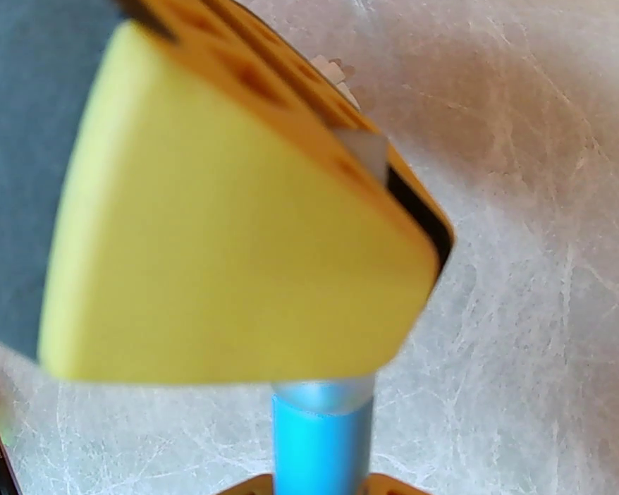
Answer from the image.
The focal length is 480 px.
What's the camera depth reading for pixel [350, 97], in centimetres? Digits only. 31.9
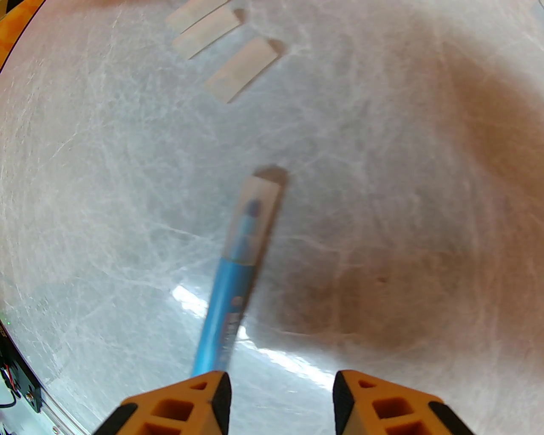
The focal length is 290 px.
What's the camera depth reading for pixel [44, 144], in centimetres? Digits only. 15.3
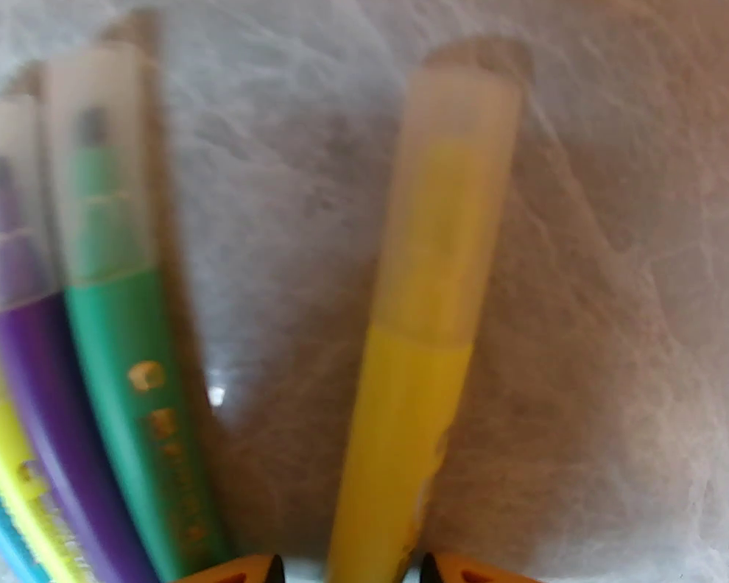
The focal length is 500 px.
What's the camera depth reading for pixel [671, 92], in centimetres? Digits only. 6.4
